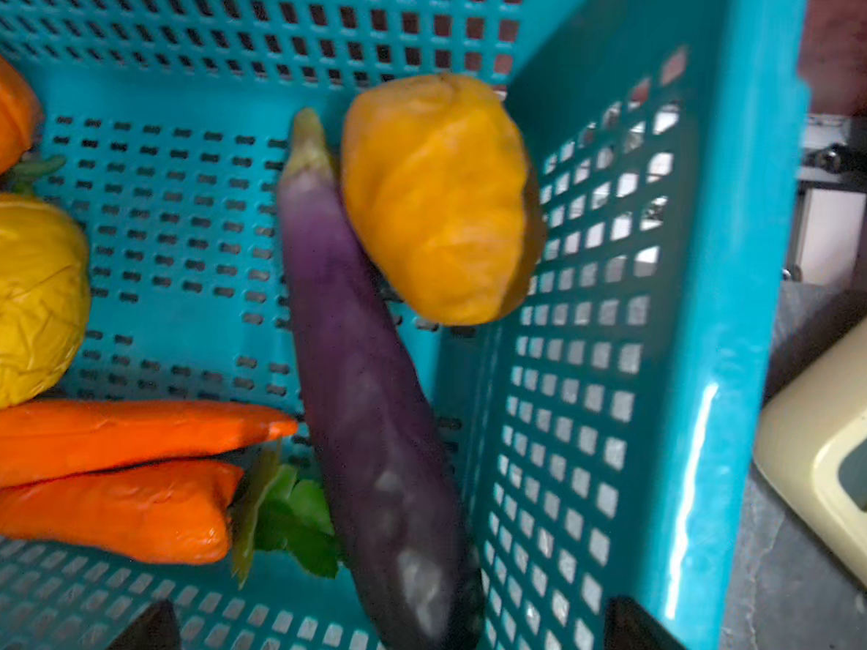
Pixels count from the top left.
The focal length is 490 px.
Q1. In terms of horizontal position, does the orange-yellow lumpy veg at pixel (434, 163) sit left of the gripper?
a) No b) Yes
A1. a) No

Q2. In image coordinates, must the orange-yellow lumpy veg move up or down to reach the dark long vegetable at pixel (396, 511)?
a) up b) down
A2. b) down

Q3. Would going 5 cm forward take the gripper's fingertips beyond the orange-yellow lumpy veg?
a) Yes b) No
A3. b) No

